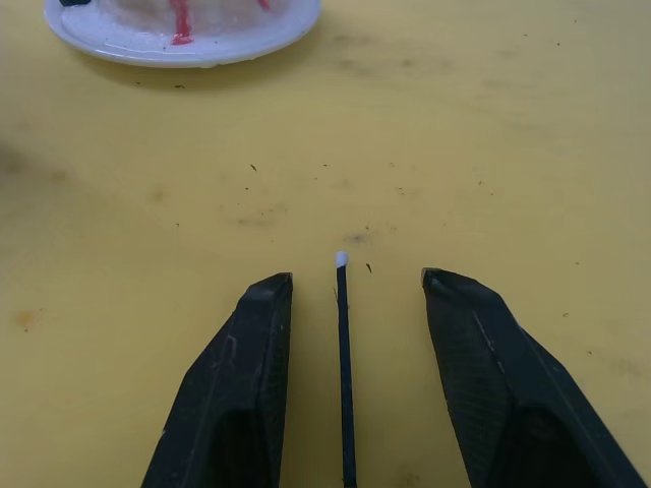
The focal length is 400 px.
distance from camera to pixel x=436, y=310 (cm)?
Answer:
Its depth is about 9.1 centimetres.
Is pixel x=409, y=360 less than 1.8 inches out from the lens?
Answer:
nope
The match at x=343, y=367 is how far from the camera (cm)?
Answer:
About 9.3 centimetres from the camera.
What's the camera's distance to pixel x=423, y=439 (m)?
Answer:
0.083 metres.
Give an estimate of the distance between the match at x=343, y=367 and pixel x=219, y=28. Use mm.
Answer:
It's about 141 millimetres.
